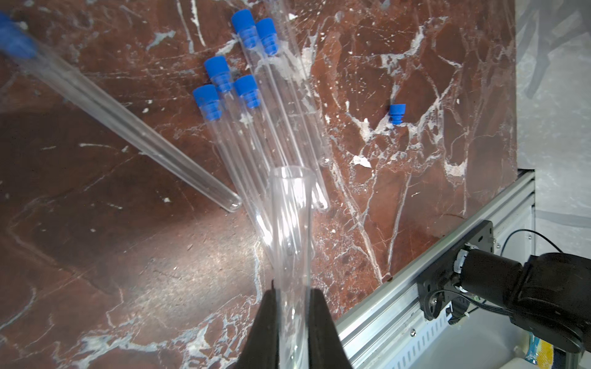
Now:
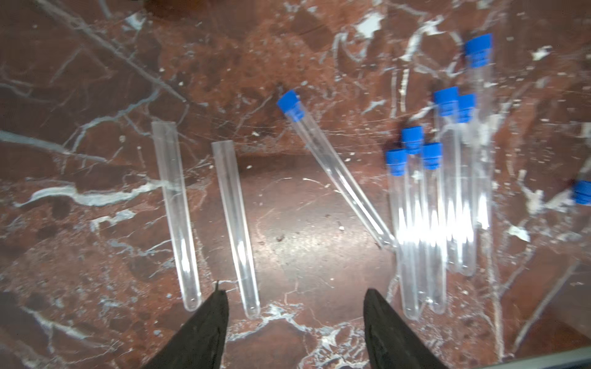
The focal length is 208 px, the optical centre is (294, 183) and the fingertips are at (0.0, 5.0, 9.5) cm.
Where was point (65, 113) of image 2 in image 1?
out of view
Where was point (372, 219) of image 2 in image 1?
[204, 180]
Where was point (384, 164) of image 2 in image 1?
[198, 109]
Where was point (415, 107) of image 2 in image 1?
[217, 41]
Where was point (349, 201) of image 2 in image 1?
[164, 164]
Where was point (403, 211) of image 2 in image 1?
[242, 162]
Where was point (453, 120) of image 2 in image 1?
[262, 52]
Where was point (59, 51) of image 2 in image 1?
out of view
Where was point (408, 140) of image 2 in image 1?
[213, 73]
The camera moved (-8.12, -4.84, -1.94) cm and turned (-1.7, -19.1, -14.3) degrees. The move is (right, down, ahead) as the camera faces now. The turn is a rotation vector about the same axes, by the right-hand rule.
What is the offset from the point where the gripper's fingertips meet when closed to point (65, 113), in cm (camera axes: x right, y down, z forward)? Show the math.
Match in image 1: out of view, so can't triangulate
Depth by eye ≈ 15.3 cm
Right of the camera ≈ -16.9 cm
Down from the camera ≈ -4.8 cm
Offset = (right, down, depth) - fingertips = (-16.9, -4.8, 15.3) - (0.0, 5.0, 9.5) = (-16.9, -9.8, 5.8) cm
Would closing now pinch that exact spot? no
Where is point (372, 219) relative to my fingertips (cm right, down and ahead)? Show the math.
Match in image 1: (204, 180)
Lens distortion: small
With the camera's turn undone = (204, 180) rotated by (1.7, 19.1, 14.3) degrees = (282, 162)
Shift in x = 282 - 372 = -90 px
Pixels from centre = 282 - 294 = -12 px
Depth = (focal length × move right - pixels from centre × move ahead) / shift = (208 × (-8.12) - (-12) × (-1.94)) / (-90) = (-1688.96 - 23.28) / (-90) = -1712.24 / (-90) = 19.0 cm
Right of the camera ≈ 7.1 cm
Down from the camera ≈ 3.1 cm
Offset = (right, down, depth) - fingertips = (7.1, 3.1, 19.0) - (0.0, 5.0, 9.5) = (7.1, -1.9, 9.5) cm
Would closing now pinch that exact spot? no
